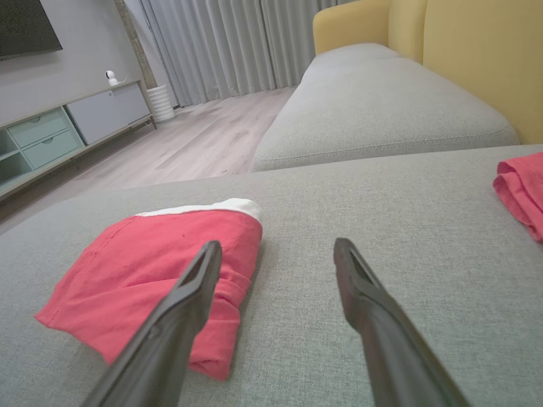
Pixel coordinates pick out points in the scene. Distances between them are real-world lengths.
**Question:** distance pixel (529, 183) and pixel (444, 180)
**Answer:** They're about 0.087 meters apart.

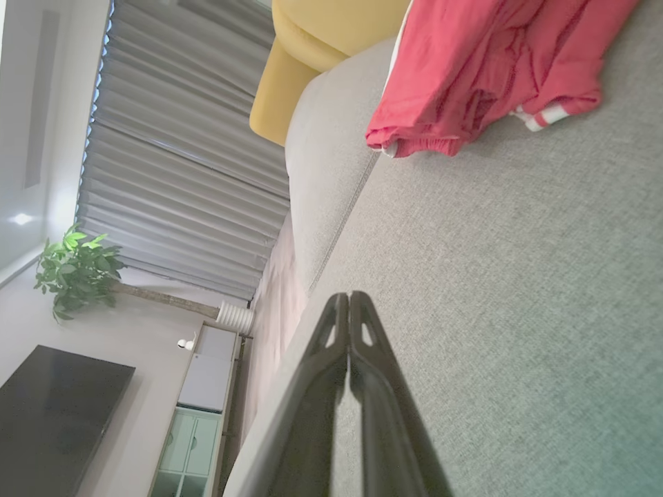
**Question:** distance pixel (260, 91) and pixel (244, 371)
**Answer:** They're about 2.328 meters apart.

